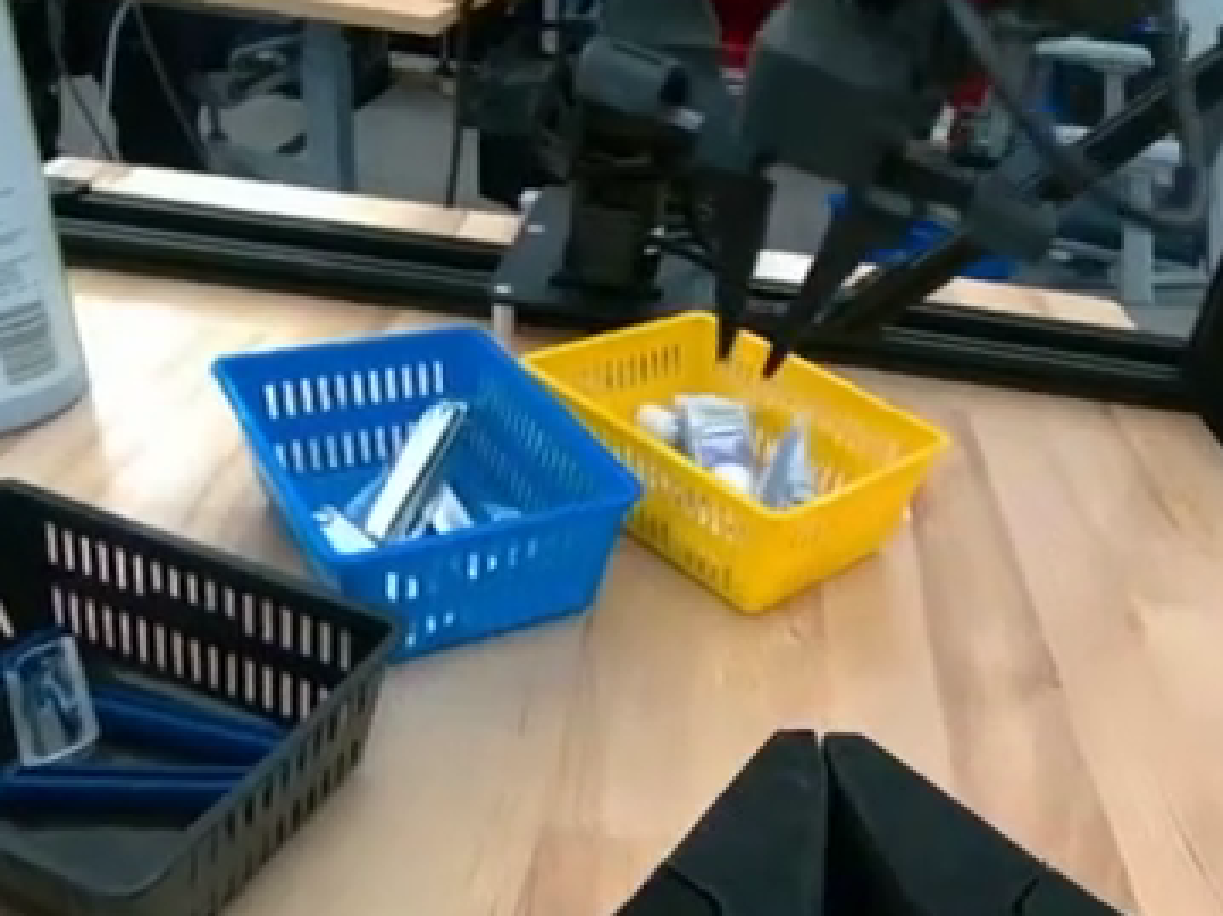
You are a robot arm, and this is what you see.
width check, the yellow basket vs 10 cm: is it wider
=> yep
